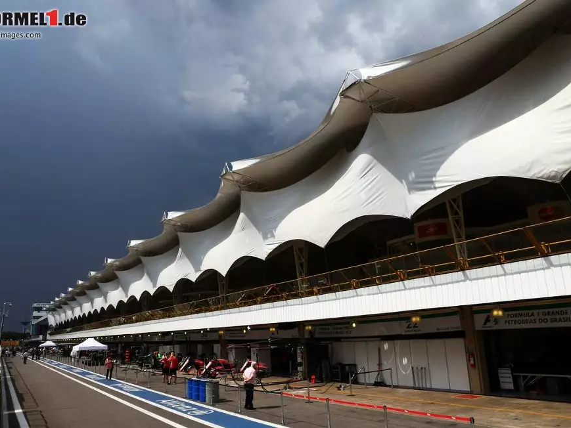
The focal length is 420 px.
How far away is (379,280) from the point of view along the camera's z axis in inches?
745

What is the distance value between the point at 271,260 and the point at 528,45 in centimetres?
2747

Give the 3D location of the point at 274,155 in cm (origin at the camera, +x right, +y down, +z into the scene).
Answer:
(-67, -377, 2707)

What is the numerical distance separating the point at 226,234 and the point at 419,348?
58.9 ft

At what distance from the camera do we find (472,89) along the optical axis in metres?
20.1

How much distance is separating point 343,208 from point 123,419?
514 inches

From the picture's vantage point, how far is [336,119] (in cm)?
2296

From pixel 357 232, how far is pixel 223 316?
451 inches

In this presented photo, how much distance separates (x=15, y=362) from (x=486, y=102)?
7198 cm

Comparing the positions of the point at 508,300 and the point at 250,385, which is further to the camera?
the point at 250,385

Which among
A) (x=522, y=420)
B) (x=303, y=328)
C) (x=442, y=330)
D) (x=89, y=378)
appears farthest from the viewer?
(x=89, y=378)

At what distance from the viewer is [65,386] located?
2684 cm

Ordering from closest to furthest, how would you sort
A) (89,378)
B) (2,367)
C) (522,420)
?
(522,420) < (89,378) < (2,367)

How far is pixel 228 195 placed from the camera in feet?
112

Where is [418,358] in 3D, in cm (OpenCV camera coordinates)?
(661, 718, 2087)

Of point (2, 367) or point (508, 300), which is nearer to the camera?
point (508, 300)

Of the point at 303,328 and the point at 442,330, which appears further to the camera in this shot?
the point at 303,328

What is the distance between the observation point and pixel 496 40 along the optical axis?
55.1ft

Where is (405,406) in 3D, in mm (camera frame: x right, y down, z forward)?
(4602, 7417, 16196)

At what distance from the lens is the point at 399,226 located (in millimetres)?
29073

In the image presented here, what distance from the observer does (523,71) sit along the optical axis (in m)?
15.6

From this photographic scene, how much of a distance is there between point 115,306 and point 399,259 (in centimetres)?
5665

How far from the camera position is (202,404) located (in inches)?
718
